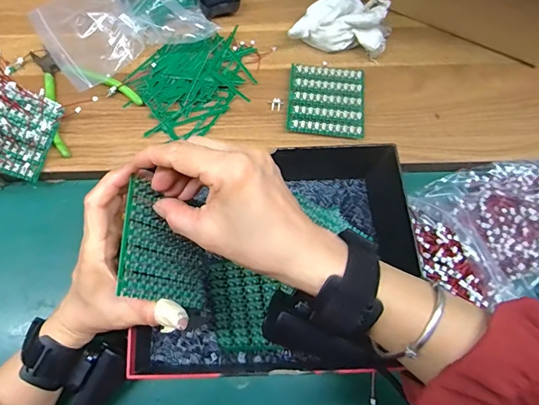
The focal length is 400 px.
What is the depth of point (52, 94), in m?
0.441
